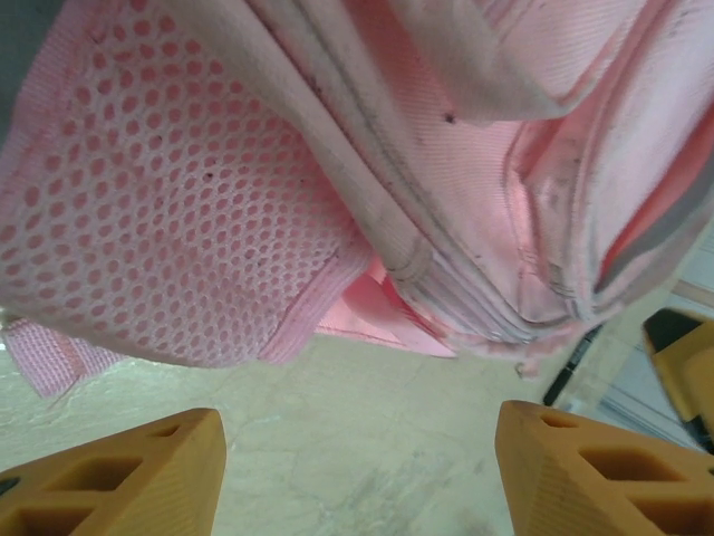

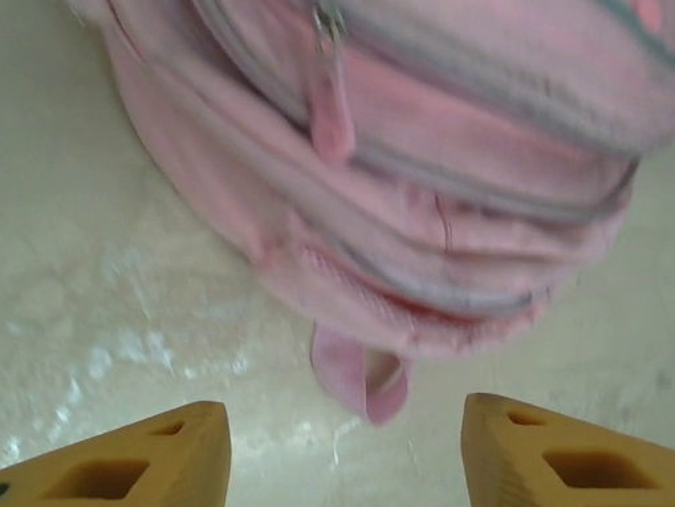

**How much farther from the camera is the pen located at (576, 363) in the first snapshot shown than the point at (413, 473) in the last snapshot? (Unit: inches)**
6.9 inches

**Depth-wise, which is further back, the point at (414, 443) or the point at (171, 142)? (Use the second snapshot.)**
the point at (414, 443)

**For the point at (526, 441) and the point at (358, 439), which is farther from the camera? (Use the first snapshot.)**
the point at (358, 439)

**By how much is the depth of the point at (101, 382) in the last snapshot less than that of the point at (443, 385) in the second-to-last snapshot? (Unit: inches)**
4.0 inches

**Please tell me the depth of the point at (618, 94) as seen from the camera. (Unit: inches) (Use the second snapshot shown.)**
about 8.1 inches

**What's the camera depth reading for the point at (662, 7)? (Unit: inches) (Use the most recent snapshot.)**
about 9.0 inches

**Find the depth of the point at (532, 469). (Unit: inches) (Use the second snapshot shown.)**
about 2.6 inches

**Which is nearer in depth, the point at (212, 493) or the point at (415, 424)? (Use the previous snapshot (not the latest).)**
the point at (212, 493)

